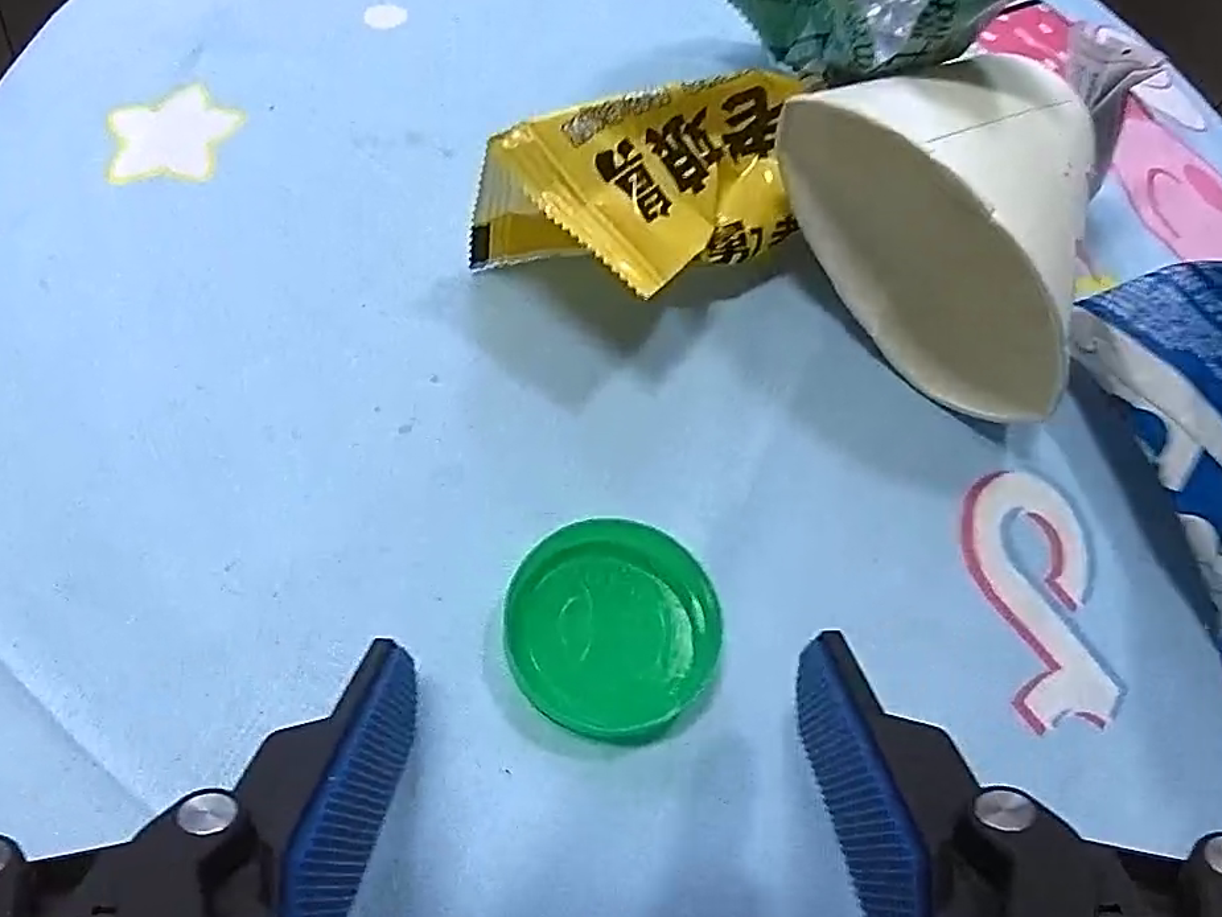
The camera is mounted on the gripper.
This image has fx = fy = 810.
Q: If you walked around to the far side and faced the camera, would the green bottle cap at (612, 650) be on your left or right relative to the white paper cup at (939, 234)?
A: Right.
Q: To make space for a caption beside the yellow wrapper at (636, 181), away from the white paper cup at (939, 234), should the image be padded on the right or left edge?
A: Left.
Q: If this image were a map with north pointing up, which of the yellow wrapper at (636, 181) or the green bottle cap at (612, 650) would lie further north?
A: The yellow wrapper.
